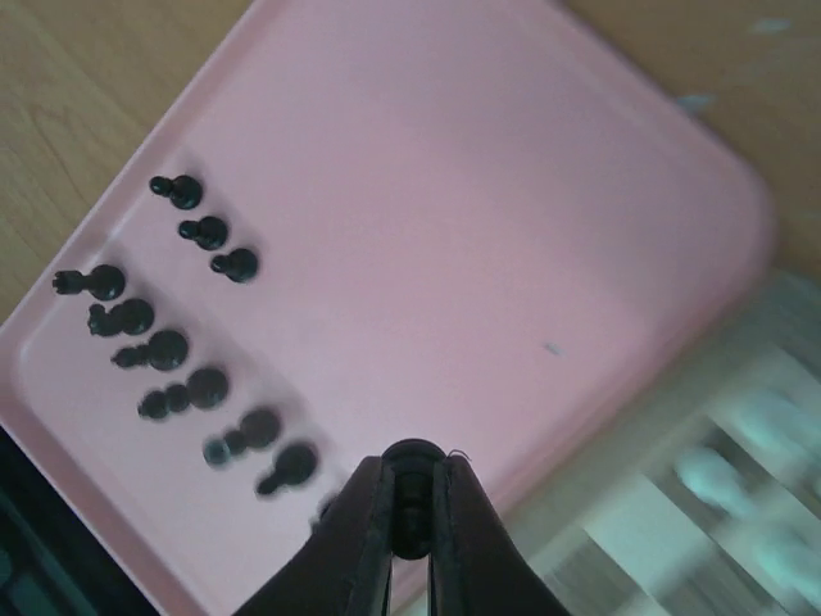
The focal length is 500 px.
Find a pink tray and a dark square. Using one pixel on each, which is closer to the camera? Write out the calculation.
Pink tray: at (463, 193), depth ~ 20.7 cm
Dark square: at (588, 583), depth ~ 18.1 cm
Compare the depths: 18.1 < 20.7
Closer: dark square
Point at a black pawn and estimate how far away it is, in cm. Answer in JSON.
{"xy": [240, 263], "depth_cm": 21.8}
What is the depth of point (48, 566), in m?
0.26
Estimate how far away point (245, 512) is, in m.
0.23
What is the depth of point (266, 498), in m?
0.23
